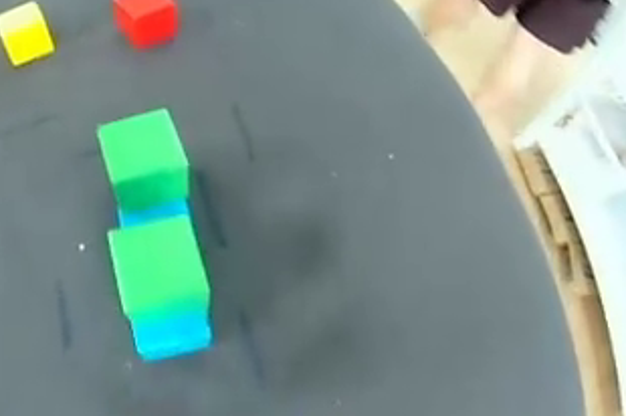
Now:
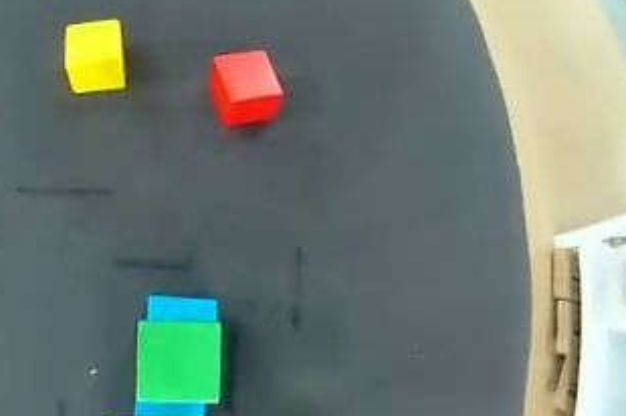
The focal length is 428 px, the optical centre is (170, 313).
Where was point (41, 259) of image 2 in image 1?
[12, 181]
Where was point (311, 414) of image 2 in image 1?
[304, 231]
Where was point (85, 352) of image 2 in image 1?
[68, 238]
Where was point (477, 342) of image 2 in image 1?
[435, 142]
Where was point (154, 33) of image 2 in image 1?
[66, 13]
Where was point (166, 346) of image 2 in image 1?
[124, 142]
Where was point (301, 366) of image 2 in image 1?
[275, 192]
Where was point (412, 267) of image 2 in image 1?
[342, 98]
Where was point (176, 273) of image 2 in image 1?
hidden
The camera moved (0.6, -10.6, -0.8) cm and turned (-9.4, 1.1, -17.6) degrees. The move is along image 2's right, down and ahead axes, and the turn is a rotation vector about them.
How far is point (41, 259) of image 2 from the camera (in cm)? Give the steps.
Same point in image 1: (12, 181)
Lens distortion: too large to triangulate
Depth ~ 21.3 cm
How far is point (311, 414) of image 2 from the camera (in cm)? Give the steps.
Same point in image 1: (304, 231)
Lens distortion: too large to triangulate
Depth ~ 21.1 cm
